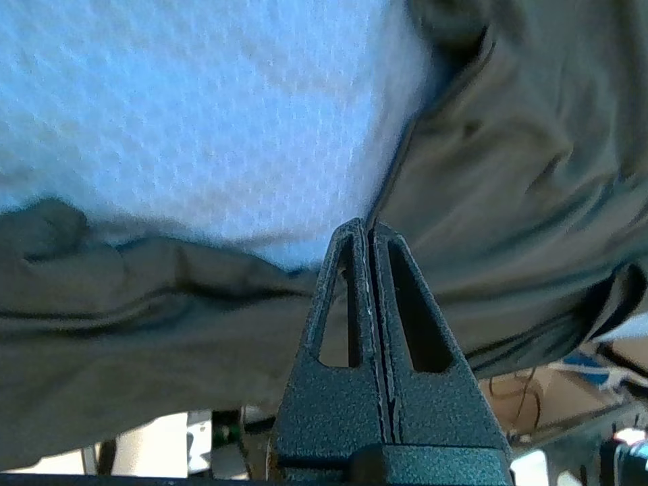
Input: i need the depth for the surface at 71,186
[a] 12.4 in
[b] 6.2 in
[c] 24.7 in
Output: b
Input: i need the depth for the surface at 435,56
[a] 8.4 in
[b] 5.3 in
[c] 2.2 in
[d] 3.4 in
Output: a
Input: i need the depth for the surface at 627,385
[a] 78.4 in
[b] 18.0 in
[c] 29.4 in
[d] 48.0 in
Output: d
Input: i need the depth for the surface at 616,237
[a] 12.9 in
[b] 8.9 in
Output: a
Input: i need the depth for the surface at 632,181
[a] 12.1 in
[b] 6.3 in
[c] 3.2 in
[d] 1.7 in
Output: a
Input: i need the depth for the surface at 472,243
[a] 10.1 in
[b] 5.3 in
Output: a
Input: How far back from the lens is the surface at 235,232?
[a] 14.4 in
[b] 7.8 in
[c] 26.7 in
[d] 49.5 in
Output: b
